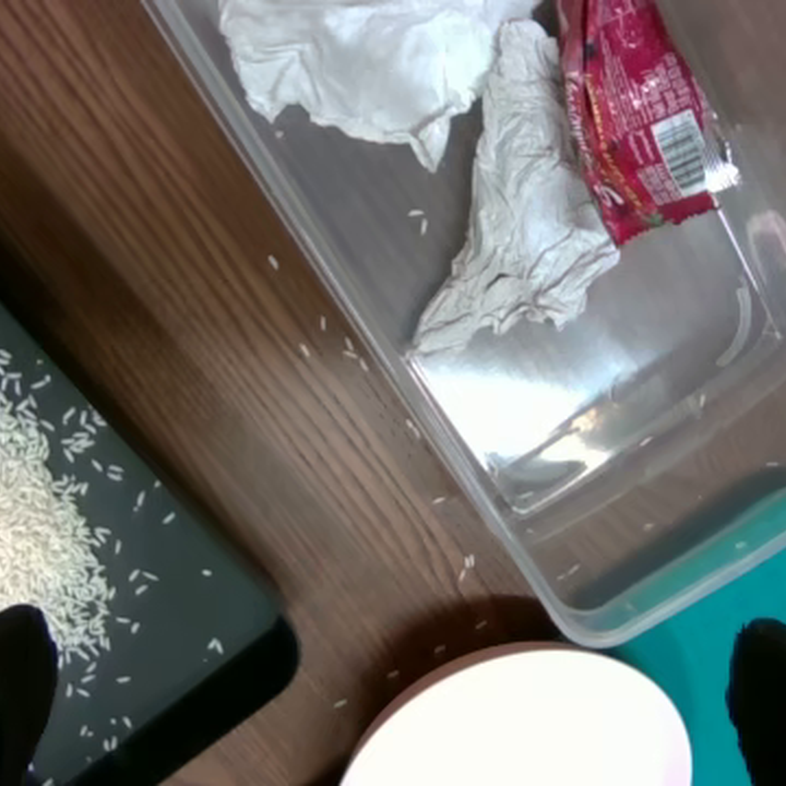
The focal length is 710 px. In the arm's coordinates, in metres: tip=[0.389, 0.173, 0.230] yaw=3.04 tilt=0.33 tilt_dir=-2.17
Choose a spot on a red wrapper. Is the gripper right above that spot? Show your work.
Red wrapper: pixel (638, 108)
Spot straight below the gripper: (311, 381)
Offset right in the picture ≈ 0.127 m
Offset up in the picture ≈ 0.115 m
Picture right, in the arm's axes = (cos(yaw), sin(yaw)) = (cos(3.04), sin(3.04)) = (-0.995, 0.101)
Picture up, in the arm's axes = (-sin(yaw), cos(yaw)) = (-0.101, -0.995)
Move = offset right * picture right + offset up * picture up = 0.127 * (-0.995, 0.101) + 0.115 * (-0.101, -0.995) = (-0.138, -0.102) m
Target = tip + move = (0.389, 0.173) + (-0.138, -0.102) = (0.251, 0.071) m
Distance to move = sqrt((-0.138)^2 + (-0.102)^2) = 0.172 m
Lined up (within 0.02 m)? 0.172 >= 0.02, so no
